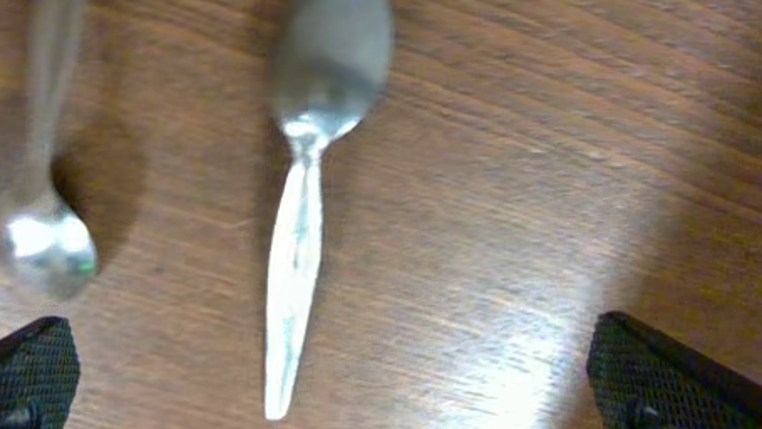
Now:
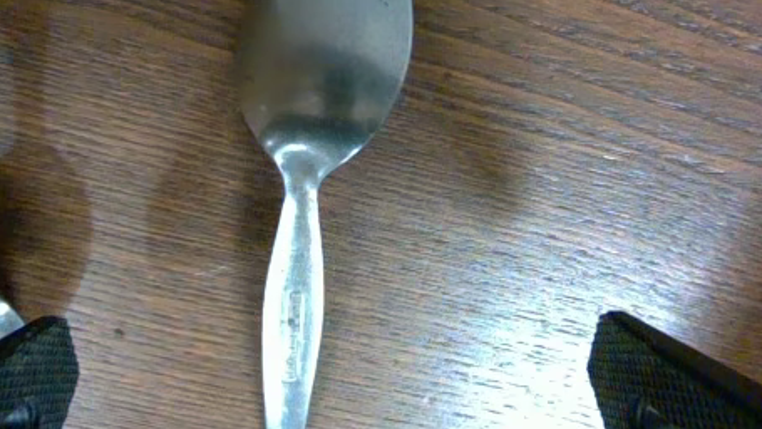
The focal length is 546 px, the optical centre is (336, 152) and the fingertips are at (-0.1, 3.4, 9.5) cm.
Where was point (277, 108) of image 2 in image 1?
[291, 102]
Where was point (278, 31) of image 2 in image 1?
[296, 46]
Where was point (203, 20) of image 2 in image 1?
[244, 36]
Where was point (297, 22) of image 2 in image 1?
[311, 38]
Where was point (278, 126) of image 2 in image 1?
[292, 115]
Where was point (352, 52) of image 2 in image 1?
[348, 61]
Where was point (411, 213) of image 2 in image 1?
[387, 187]
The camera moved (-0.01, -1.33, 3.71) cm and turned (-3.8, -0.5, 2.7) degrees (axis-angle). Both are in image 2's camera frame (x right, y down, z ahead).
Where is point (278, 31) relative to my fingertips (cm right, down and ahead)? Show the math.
Match in image 1: (296, 46)
Lens distortion: small
With the camera's turn undone = (296, 46) rotated by (3.8, 0.5, -2.7) degrees = (294, 10)
Parallax in y = 10 − 31 = -21 px
Pixels from centre = 10 − 152 = -142 px
Depth = (focal length × move down − pixels from centre × move ahead) / parallax = (546 × (-1.33) − (-142) × 3.71) / (-21) = (-726.18 − (-526.82)) / (-21) = -199.36 / (-21) = 9.5 cm
Right of the camera = (x − centre x) × depth / focal length = (278 − 336) × 9.5 / 546 = -1.0 cm
Down from the camera = (y − centre y) × depth / focal length = (31 − 152) × 9.5 / 546 = -2.1 cm
From the fingertips = (right, down, depth) − fingertips = (-1.0, -2.1, 9.5) − (-0.1, 3.4, 9.5) = (-0.9, -5.5, 0.0) cm
Would the fingertips close on that exact spot? no
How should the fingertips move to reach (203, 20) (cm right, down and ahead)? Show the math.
Match in image 1: (244, 36)
Lens distortion: small
With the camera's turn undone = (244, 36) rotated by (3.8, 0.5, -2.7) degrees = (241, 2)
Parallax in x = 241 − 203 = 38 px
Pixels from centre = 241 − 336 = -95 px
Depth = (focal length × move right − pixels from centre × move ahead) / parallax = (546 × (-0.01) − (-95) × 3.71) / 38 = (-5.46 − (-352.45)) / 38 = 346.99 / 38 = 9.1 cm
Right of the camera = (x − centre x) × depth / focal length = (203 − 336) × 9.1 / 546 = -2.2 cm
Down from the camera = (y − centre y) × depth / focal length = (20 − 152) × 9.1 / 546 = -2.2 cm
From the fingertips = (right, down, depth) − fingertips = (-2.2, -2.2, 9.1) − (-0.1, 3.4, 9.5) = (-2.1, -5.6, -0.4) cm
Would the fingertips close on that exact spot? no
